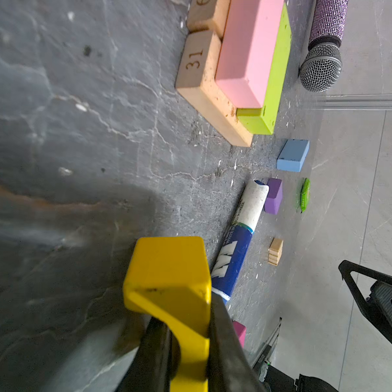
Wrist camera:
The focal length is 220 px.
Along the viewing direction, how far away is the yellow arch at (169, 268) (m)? 0.079 metres
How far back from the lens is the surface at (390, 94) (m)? 0.701 metres
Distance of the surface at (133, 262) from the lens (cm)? 8.0 centimetres
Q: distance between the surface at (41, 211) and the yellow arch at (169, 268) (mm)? 43 millimetres
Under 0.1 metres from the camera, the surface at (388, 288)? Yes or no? no
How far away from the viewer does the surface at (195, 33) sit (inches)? 3.7 inches
